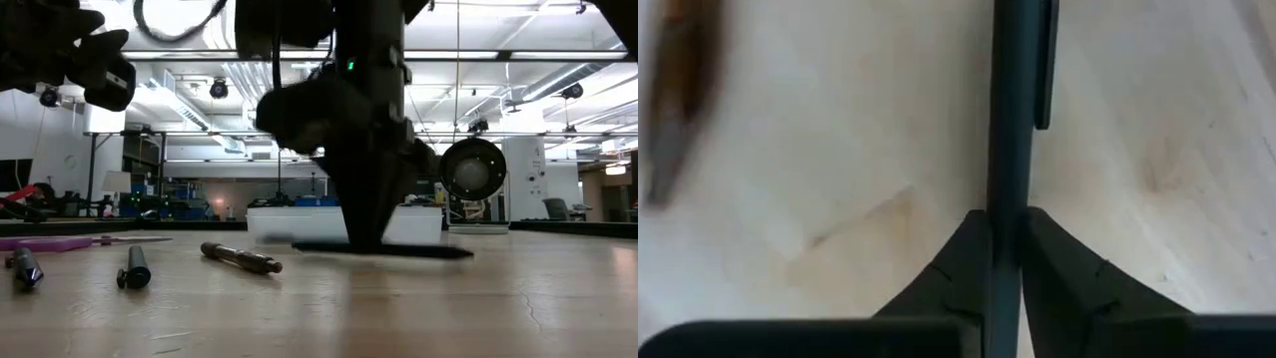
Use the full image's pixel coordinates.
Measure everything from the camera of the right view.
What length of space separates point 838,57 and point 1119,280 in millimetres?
81

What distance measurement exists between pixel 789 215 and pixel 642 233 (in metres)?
0.046

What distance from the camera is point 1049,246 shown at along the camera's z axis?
85 mm

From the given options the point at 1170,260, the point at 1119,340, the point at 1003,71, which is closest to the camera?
the point at 1119,340

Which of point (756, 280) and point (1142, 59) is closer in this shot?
point (1142, 59)

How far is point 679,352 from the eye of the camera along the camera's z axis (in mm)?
35

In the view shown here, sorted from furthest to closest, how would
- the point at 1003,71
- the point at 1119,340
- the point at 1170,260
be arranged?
the point at 1170,260
the point at 1003,71
the point at 1119,340

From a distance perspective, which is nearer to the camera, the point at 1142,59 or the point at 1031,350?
the point at 1142,59

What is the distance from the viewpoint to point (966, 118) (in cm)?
10.8

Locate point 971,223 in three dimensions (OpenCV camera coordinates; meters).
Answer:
(0.003, 0.010, 0.097)

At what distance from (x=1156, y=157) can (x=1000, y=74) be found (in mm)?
47

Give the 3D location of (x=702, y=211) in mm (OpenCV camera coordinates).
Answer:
(-73, 9, 124)

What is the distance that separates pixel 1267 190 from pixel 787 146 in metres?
0.127

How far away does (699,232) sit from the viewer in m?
0.127

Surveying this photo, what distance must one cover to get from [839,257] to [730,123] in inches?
1.86

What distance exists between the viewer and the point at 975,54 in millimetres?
102

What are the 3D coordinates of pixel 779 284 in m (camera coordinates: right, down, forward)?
(-0.053, 0.032, 0.131)

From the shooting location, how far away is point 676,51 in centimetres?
10.7

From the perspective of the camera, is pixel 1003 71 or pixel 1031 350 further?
pixel 1031 350

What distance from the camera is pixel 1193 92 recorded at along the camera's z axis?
100 mm

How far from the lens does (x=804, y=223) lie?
123mm

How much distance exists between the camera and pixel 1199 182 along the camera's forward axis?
0.108 metres

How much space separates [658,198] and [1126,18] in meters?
0.134
